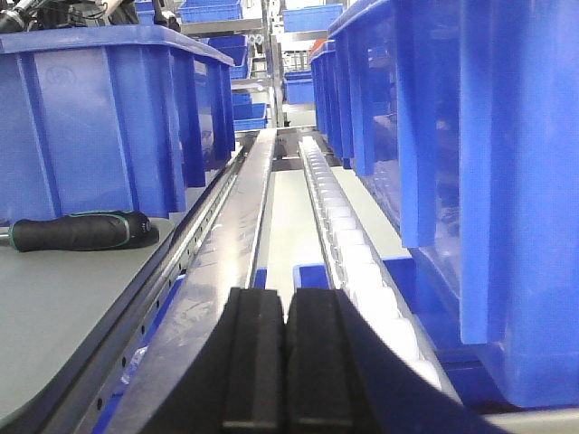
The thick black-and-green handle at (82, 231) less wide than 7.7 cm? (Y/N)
Y
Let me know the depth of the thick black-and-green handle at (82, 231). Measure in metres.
about 0.341 m
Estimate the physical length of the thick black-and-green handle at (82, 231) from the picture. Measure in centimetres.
about 11.2 cm
